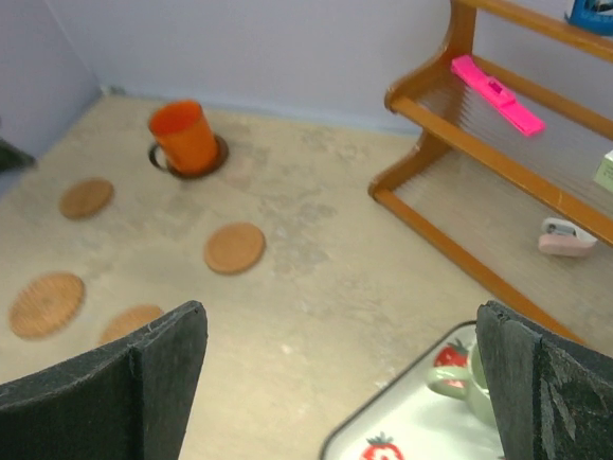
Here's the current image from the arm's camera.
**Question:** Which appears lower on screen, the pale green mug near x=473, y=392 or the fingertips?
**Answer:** The pale green mug near x=473, y=392.

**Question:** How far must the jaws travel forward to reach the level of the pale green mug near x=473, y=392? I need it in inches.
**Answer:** 4 in.

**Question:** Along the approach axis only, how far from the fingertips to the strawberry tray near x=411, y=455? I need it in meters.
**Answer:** 0.06 m.

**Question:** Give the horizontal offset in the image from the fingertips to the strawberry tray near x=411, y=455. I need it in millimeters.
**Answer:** 70 mm to the right.

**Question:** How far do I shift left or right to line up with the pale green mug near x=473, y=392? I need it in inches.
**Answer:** 5 in to the right.

